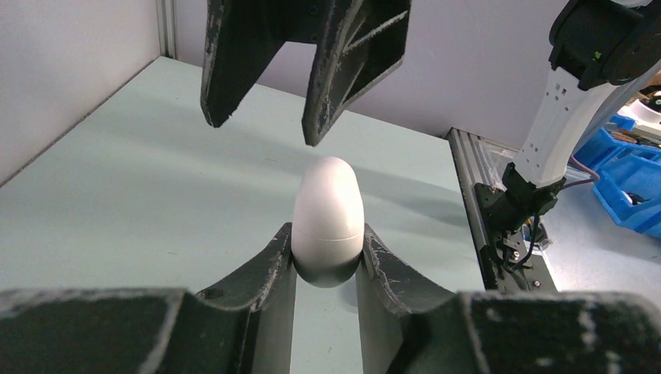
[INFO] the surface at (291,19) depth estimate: 17.5 centimetres.
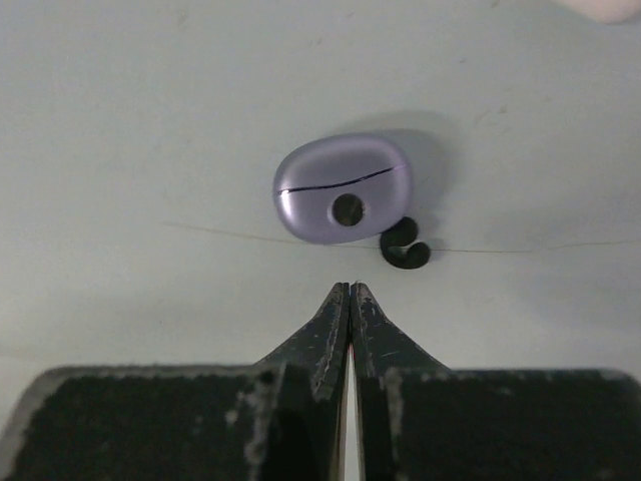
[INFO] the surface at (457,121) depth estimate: 20.4 centimetres.
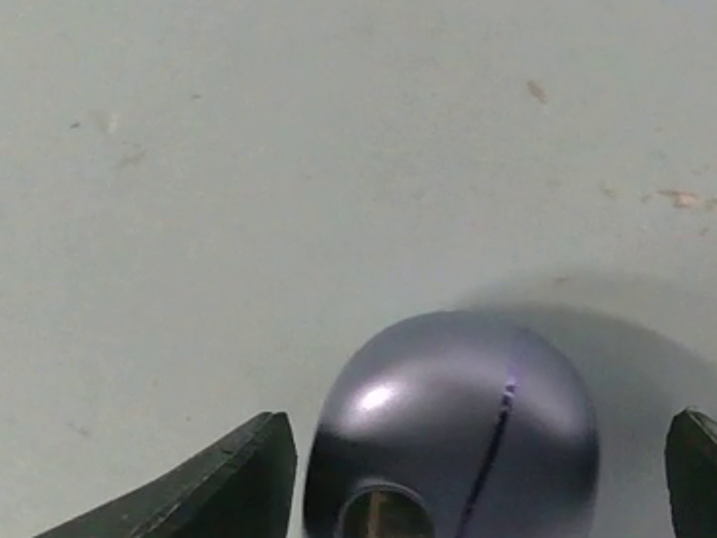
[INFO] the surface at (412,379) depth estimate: 12.3 centimetres.
